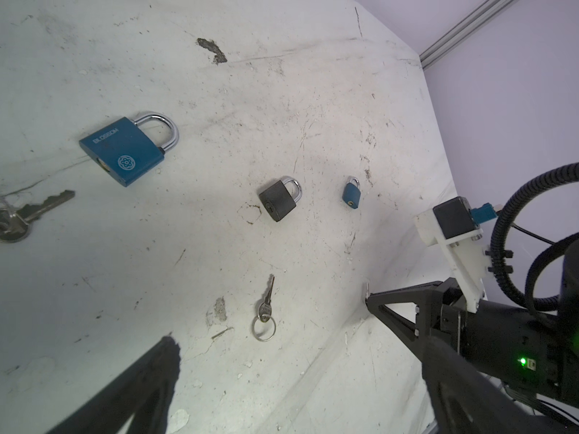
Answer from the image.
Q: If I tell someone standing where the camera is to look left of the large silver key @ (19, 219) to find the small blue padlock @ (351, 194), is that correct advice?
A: no
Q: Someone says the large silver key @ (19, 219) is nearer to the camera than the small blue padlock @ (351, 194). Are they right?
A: yes
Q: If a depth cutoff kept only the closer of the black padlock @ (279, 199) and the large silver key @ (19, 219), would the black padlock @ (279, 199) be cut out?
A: yes
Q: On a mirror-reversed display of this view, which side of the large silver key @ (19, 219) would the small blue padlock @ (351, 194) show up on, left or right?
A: left
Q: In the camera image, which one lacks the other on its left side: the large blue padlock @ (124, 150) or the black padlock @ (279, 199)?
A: the large blue padlock
